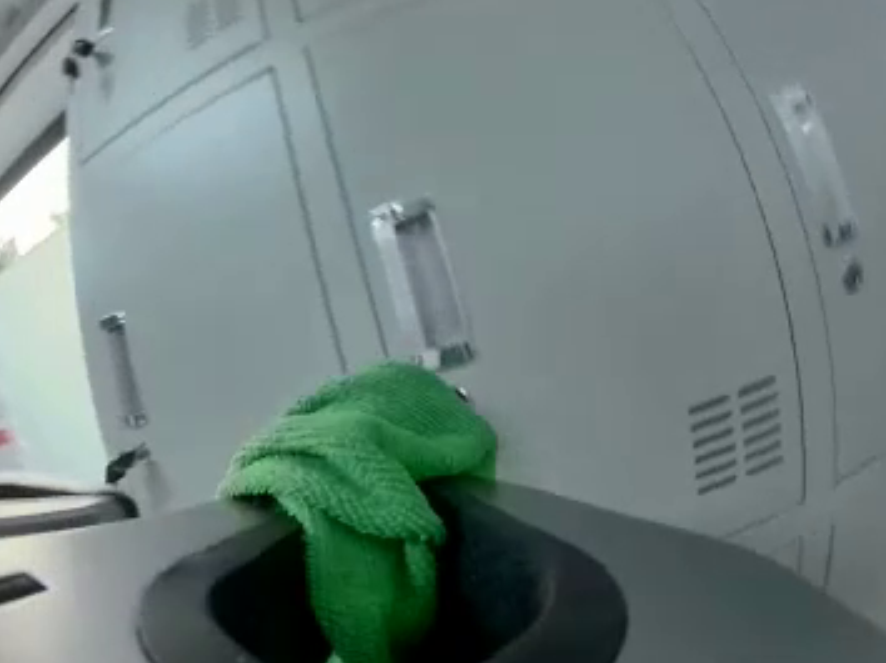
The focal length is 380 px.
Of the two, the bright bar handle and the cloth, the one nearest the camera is the cloth.
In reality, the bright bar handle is 40 millimetres wide.
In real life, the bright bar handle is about 111 millimetres long.
